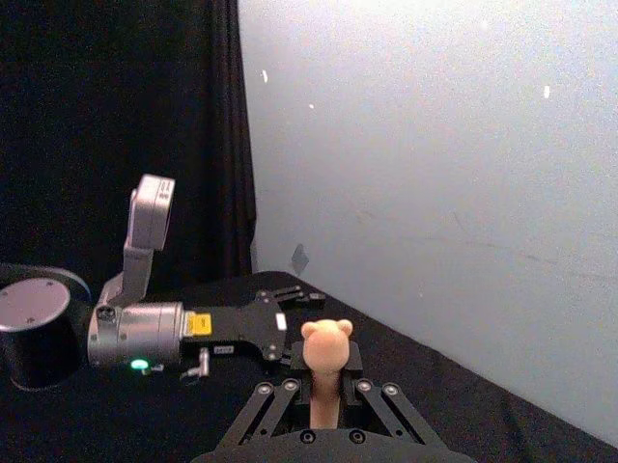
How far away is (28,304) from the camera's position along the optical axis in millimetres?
303

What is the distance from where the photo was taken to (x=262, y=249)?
100.2 centimetres

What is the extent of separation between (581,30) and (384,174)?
0.30 meters

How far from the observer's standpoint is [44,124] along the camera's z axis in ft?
2.60

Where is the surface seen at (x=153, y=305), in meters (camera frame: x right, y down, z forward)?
(-0.142, 0.068, 0.349)

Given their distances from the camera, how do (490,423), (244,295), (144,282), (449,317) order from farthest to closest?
(244,295)
(449,317)
(490,423)
(144,282)

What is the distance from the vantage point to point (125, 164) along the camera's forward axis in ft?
2.89

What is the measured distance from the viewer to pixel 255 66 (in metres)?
0.90

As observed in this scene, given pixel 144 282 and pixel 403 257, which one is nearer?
pixel 144 282

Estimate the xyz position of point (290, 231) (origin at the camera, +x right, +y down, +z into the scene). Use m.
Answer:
(-0.038, -0.002, 0.874)

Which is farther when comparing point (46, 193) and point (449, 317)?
point (46, 193)

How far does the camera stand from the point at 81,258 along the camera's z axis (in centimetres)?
87.3

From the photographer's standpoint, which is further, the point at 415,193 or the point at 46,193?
the point at 46,193

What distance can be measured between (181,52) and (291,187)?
424mm

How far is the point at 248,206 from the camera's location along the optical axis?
0.99 m

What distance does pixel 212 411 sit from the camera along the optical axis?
0.45 m

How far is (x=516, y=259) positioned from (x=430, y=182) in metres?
0.16

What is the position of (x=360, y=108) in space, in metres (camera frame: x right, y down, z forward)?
(0.090, -0.207, 0.636)

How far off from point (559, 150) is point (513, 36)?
14.1 cm

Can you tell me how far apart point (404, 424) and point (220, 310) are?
278 mm

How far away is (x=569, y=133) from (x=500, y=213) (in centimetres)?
11.3

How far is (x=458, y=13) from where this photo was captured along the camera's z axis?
473 millimetres

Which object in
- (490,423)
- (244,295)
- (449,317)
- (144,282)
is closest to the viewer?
(144,282)
